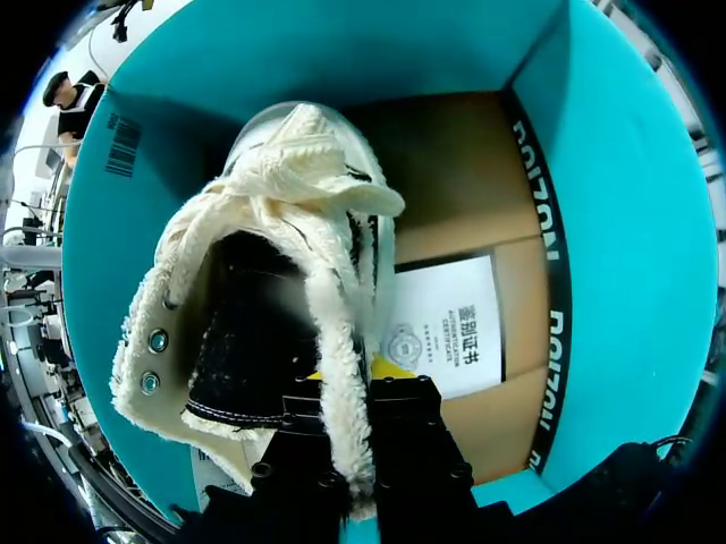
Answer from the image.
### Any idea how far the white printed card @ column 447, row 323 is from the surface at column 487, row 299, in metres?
About 0.035 metres.

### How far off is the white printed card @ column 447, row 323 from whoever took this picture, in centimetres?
About 16.7 centimetres.

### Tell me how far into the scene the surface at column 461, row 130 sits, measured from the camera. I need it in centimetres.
About 16.1 centimetres.

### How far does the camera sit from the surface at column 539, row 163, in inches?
About 5.2 inches.

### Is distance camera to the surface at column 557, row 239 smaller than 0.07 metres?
Nope.

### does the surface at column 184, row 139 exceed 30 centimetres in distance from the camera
Nope.

